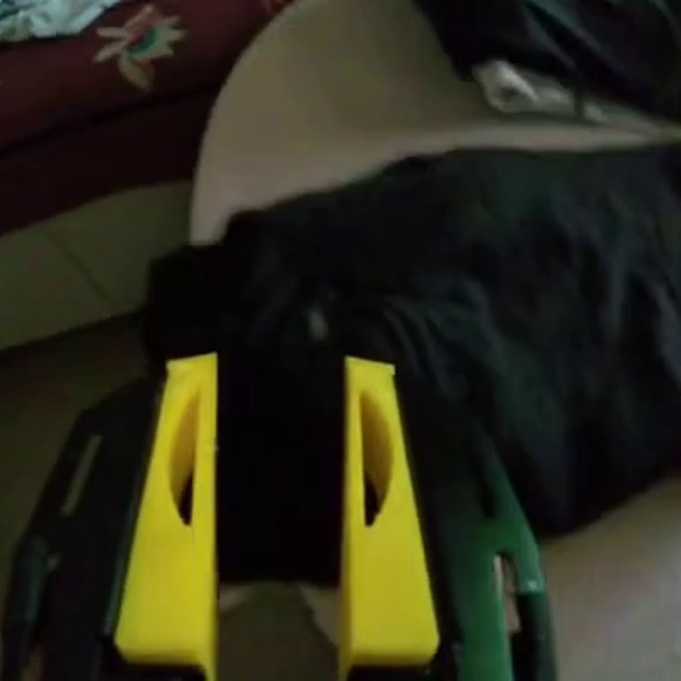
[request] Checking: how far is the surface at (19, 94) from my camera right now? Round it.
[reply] 47 cm
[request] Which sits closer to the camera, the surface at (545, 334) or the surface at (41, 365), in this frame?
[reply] the surface at (545, 334)
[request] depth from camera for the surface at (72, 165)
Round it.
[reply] 54 cm
